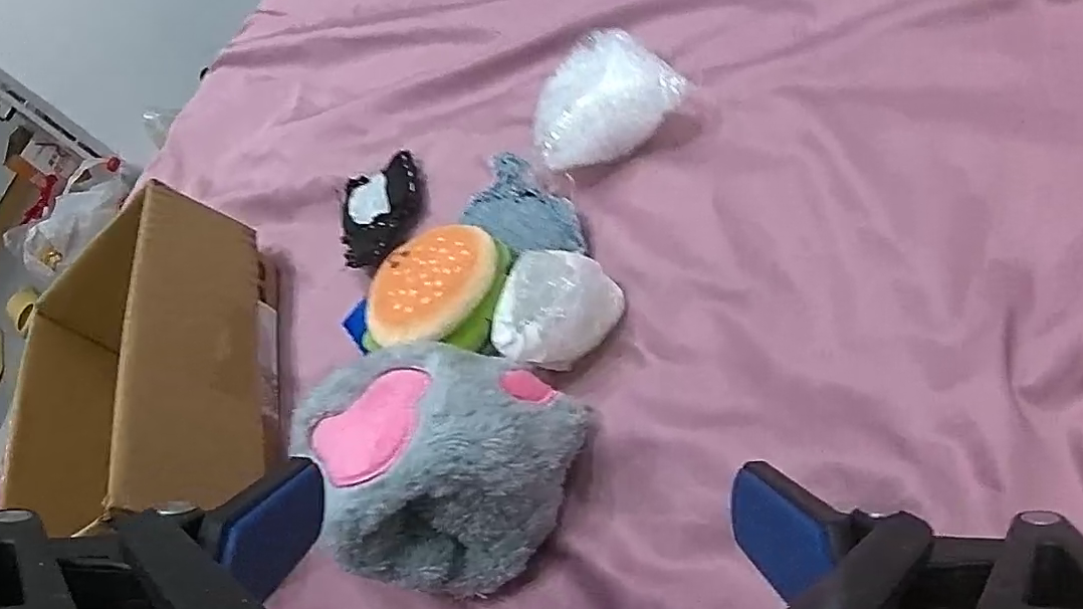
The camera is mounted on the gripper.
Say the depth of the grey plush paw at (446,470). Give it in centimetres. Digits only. 21.1
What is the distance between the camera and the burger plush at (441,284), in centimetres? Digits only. 27.2
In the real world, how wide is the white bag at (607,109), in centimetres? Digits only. 6.6
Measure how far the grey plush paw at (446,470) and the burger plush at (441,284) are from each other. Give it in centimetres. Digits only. 8.2
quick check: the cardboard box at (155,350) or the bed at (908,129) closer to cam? bed
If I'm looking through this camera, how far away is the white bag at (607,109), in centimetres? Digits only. 29.2
